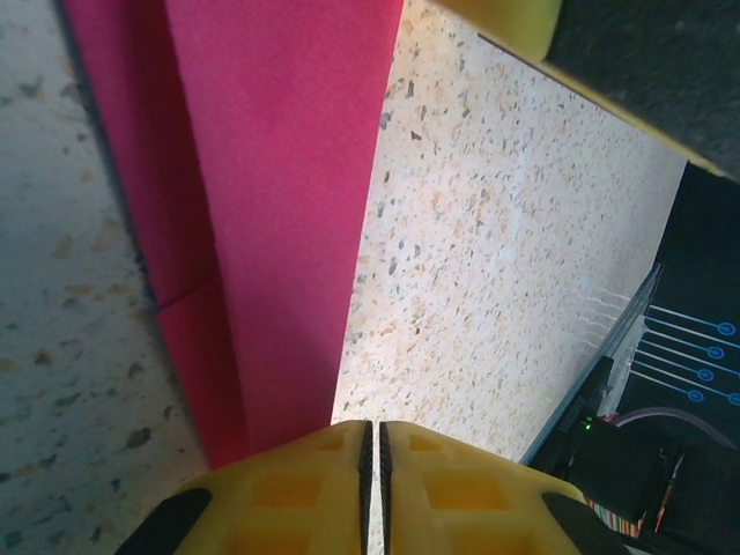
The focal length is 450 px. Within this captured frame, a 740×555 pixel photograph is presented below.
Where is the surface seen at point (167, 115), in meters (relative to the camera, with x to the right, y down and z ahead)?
(-0.025, -0.020, 0.056)

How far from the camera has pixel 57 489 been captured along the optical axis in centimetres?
6.2

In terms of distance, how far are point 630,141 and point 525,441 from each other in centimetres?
19.0

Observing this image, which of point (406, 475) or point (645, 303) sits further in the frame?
point (645, 303)

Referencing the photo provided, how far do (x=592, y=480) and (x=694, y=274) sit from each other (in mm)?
356

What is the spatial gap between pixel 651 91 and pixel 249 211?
5.2 centimetres

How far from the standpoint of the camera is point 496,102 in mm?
121

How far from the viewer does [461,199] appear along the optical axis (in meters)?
0.124

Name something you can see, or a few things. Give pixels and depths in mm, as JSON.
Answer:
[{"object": "paper", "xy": [278, 208], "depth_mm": 71}]

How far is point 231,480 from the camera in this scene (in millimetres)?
65

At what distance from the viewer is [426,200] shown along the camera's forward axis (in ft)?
0.361

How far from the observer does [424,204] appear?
110mm

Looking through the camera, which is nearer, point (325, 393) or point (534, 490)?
point (534, 490)

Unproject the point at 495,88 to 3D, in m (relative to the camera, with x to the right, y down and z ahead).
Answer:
(0.033, -0.050, 0.119)

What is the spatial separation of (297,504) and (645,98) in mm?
70

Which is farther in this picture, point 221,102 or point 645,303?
point 645,303

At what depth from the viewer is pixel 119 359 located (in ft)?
0.207

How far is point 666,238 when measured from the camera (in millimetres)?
558
